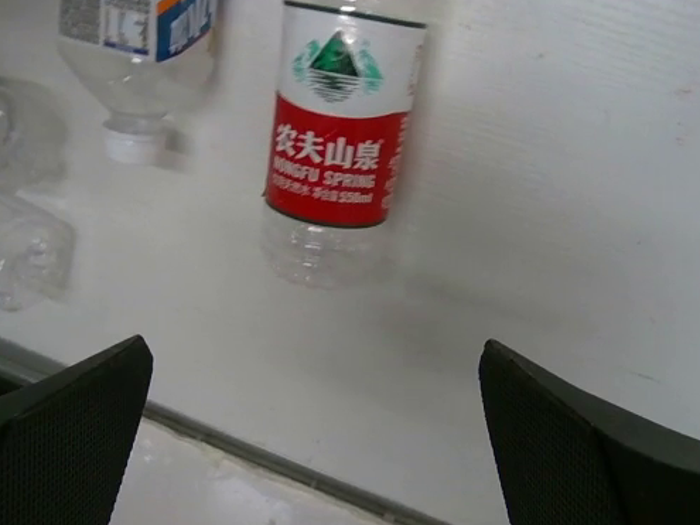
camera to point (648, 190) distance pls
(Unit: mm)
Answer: Roughly 271 mm from the viewpoint.
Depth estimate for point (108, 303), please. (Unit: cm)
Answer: Point (108, 303) sits about 38.8 cm away.
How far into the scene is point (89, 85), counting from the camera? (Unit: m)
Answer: The depth is 0.268 m.
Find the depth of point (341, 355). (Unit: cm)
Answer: About 35.2 cm from the camera.
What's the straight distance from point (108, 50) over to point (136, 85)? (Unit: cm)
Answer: Around 1.9 cm, point to point.
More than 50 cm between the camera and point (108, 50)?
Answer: No
